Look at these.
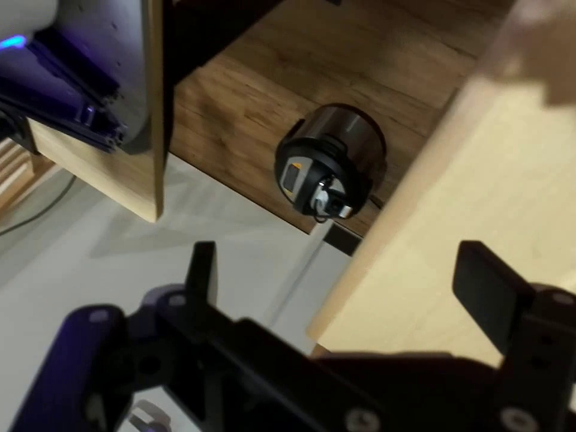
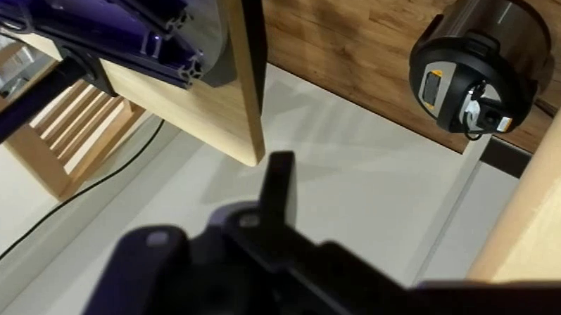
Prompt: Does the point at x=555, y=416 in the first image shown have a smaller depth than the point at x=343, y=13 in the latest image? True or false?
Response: true

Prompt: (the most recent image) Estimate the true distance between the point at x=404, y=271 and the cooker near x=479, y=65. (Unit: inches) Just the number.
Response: 27.4

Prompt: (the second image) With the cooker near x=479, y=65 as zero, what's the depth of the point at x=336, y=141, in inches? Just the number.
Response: 27.1

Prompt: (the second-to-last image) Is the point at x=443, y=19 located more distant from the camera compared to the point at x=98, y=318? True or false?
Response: true

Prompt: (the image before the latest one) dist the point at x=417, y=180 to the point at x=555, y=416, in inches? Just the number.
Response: 13.8

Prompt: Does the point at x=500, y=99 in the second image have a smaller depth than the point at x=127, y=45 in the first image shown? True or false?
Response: false

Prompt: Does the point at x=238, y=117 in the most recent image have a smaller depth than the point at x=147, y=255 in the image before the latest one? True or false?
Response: true

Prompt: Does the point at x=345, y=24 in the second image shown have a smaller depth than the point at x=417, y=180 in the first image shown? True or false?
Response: false

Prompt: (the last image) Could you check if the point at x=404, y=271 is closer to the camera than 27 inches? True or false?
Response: false

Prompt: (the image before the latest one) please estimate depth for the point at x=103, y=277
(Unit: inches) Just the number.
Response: 61.8

